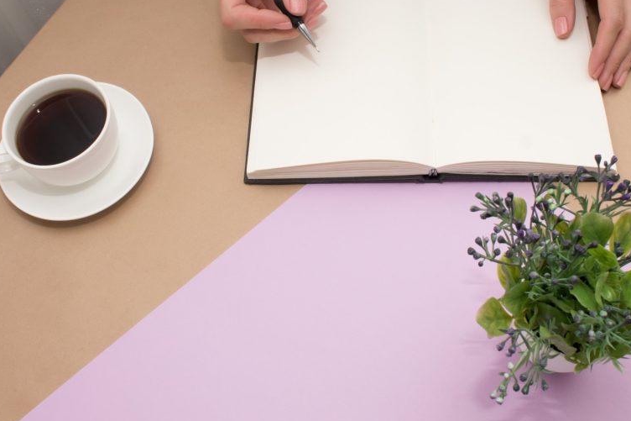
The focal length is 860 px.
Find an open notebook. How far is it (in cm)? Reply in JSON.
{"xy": [425, 76], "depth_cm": 74.4}
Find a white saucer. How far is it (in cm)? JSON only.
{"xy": [102, 183], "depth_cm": 72.1}
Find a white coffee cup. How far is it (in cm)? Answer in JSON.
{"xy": [64, 169], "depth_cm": 67.3}
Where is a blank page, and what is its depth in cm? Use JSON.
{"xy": [348, 71], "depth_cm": 74.5}
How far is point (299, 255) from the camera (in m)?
0.703
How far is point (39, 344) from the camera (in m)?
0.674
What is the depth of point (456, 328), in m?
0.672
